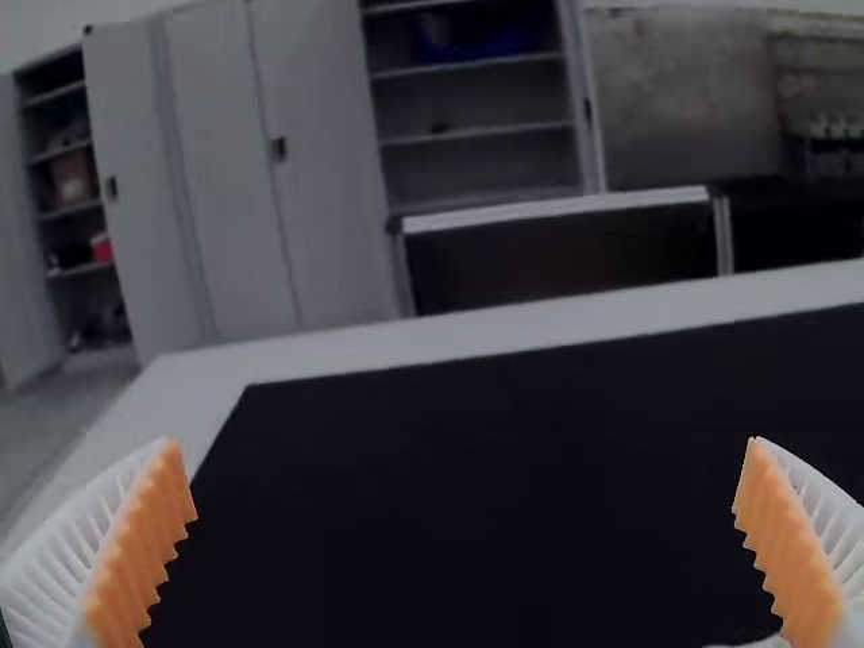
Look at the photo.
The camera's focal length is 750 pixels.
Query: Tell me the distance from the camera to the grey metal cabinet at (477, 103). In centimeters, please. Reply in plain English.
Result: 369.9 centimeters.
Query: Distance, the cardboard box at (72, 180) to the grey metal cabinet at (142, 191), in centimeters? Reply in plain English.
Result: 68.0 centimeters
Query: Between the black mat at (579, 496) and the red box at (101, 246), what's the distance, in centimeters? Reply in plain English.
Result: About 375.7 centimeters.
